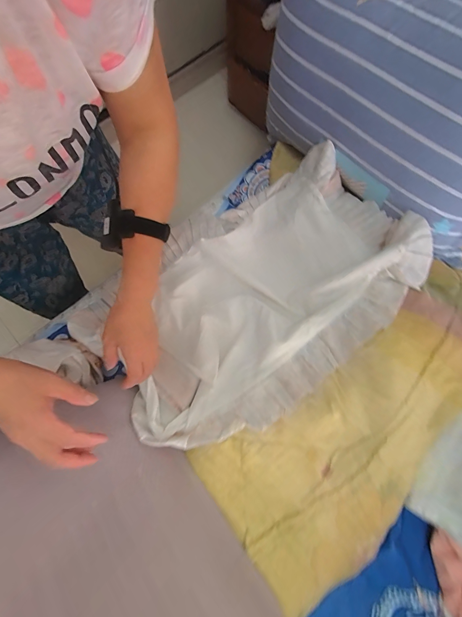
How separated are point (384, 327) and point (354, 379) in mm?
121

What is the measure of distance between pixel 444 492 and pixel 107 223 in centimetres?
76.1

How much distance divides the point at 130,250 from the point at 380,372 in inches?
19.99

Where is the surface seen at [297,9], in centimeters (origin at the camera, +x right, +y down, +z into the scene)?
(14.0, -63.2, 60.2)

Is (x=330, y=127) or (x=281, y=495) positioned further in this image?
(x=330, y=127)

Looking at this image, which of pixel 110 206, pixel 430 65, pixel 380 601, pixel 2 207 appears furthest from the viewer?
pixel 380 601

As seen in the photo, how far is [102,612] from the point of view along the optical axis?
35.9 cm

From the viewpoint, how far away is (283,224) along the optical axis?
69.9 centimetres

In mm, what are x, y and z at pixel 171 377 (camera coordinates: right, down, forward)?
(-125, 144, 602)

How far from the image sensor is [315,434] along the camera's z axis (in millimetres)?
558

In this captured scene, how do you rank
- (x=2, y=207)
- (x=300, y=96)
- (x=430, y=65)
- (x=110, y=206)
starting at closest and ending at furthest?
(x=2, y=207), (x=110, y=206), (x=430, y=65), (x=300, y=96)

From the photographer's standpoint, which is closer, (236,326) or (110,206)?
(110,206)

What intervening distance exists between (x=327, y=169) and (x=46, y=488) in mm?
779

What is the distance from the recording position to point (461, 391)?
0.573m

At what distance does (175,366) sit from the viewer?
2.022ft

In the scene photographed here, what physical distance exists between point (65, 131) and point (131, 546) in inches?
21.63

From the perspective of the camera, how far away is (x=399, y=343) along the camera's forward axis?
1.828 ft

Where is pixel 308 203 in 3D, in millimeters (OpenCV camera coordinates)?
(182, -246, 668)

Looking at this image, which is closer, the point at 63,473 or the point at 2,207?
the point at 2,207

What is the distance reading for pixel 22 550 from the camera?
336 millimetres

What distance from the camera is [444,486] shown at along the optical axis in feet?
1.793

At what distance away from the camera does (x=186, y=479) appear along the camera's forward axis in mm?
540

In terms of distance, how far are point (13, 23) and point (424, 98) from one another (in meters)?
0.587
